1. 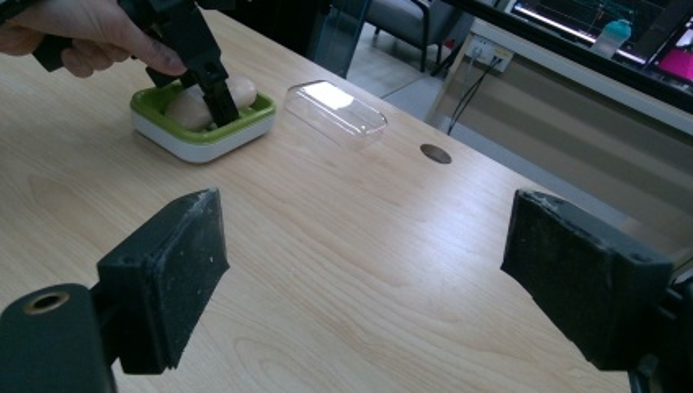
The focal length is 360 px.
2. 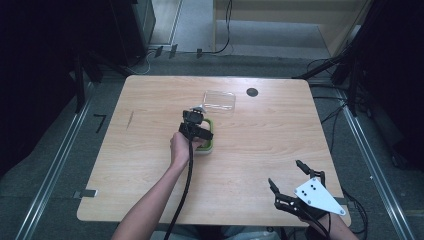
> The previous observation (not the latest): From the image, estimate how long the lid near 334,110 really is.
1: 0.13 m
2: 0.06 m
1
